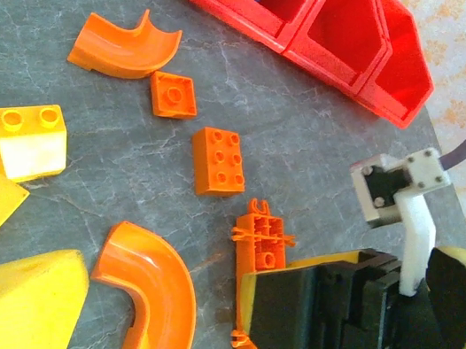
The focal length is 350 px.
**Suppose the orange curved arch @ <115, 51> and the yellow block @ <25, 138> trade spots. Would the orange curved arch then be the one farther left in the image?**
Yes.

**If the camera were level and pointing due south, would the orange curved arch be toward the east or west?**
East.

**Suppose a sound pulse were emitted from the camera. Which would it hit later, the six-stud orange brick @ <217, 158> or the yellow block @ <25, 138>?**
The six-stud orange brick.

**If the picture were flipped upside down, would the six-stud orange brick @ <217, 158> be below the orange curved arch?**
No.

**As the camera sees it, on which side, left or right, is the six-stud orange brick @ <217, 158> free to be touched without a sideways swipe also catching the yellow block @ <25, 138>?**
Right.

**If the two objects were slid sideways until they lined up along the camera's line of sight, which would be blocked from view, the yellow block @ <25, 138> or the six-stud orange brick @ <217, 158>?**
The six-stud orange brick.

